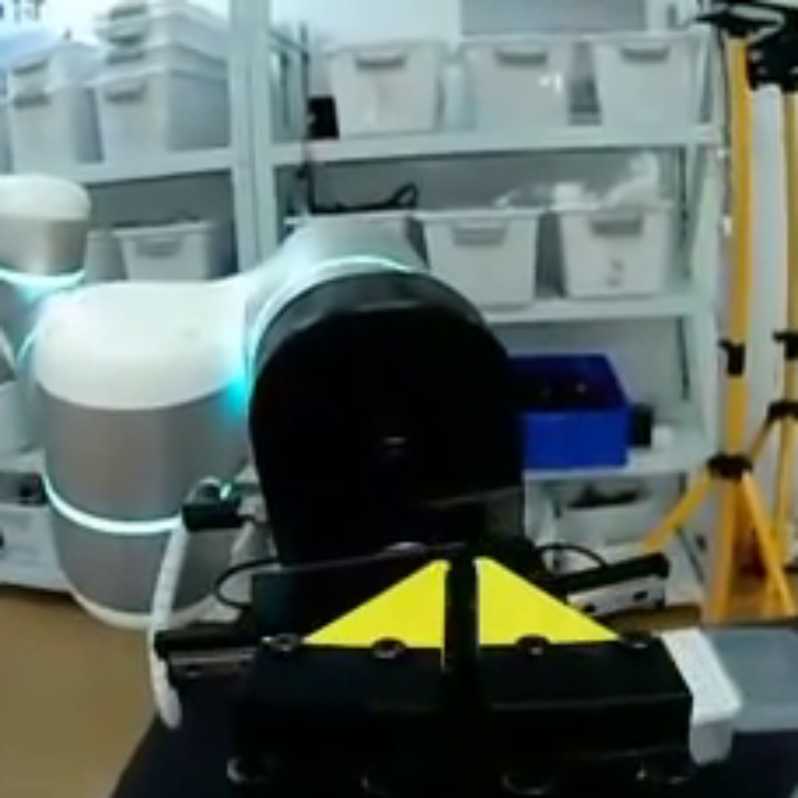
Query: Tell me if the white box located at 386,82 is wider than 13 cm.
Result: yep
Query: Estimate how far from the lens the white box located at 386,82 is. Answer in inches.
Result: approximately 68.0 in
